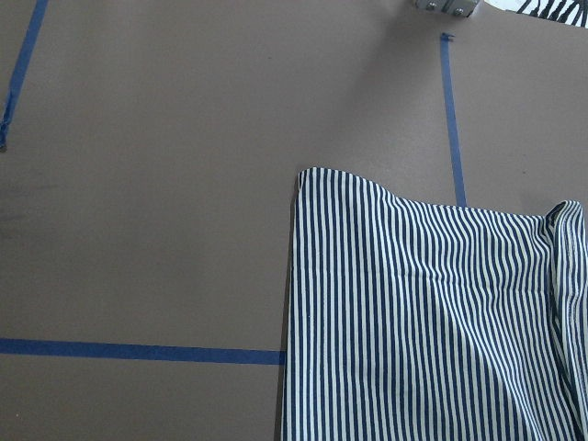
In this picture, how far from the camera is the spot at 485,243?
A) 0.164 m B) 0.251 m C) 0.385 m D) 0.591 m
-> C) 0.385 m
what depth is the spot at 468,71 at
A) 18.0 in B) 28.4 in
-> A) 18.0 in
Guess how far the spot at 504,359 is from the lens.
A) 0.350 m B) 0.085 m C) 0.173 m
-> A) 0.350 m
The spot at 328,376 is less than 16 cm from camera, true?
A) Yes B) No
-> B) No
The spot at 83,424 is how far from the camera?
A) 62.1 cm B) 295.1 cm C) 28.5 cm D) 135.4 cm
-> C) 28.5 cm
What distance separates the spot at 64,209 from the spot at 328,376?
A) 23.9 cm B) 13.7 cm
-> A) 23.9 cm
